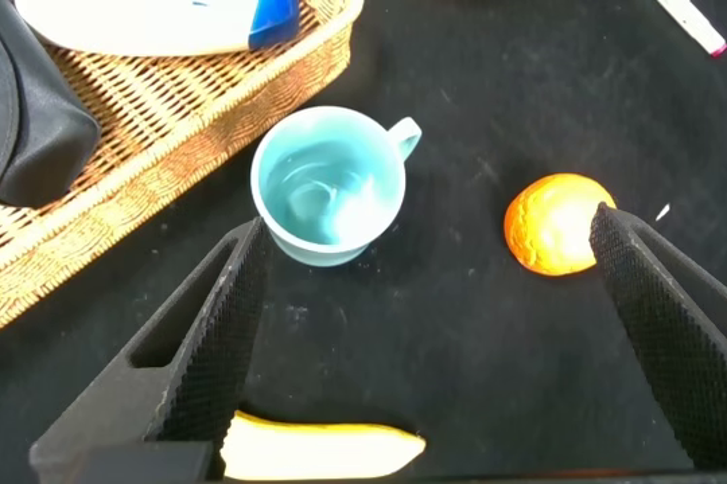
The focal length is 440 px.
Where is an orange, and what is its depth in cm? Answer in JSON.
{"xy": [552, 210], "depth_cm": 28.5}
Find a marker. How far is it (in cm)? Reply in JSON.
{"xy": [702, 31], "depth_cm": 43.4}
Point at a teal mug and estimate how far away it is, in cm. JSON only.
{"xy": [327, 167], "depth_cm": 29.6}
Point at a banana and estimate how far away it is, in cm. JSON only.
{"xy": [273, 451], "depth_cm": 25.3}
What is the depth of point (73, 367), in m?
0.264
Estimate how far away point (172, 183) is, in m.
0.278
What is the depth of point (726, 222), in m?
0.394
